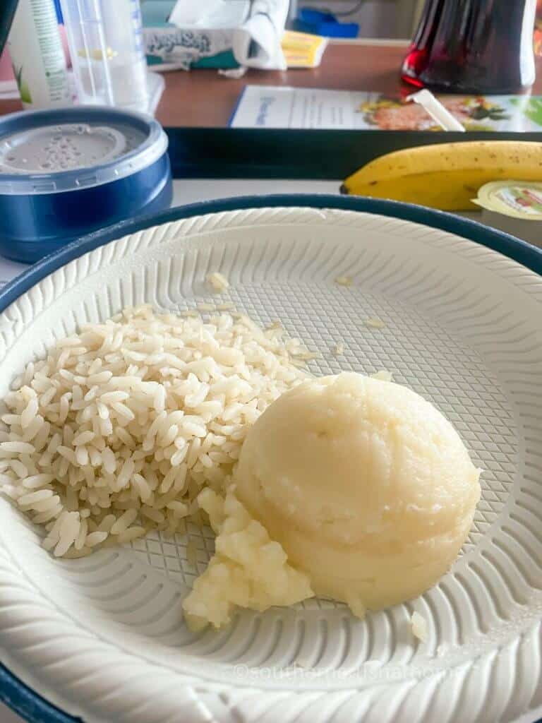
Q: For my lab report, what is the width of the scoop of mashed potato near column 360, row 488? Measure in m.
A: 0.075 m or so.
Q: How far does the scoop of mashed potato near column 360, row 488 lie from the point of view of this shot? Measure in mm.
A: It's about 287 mm away.
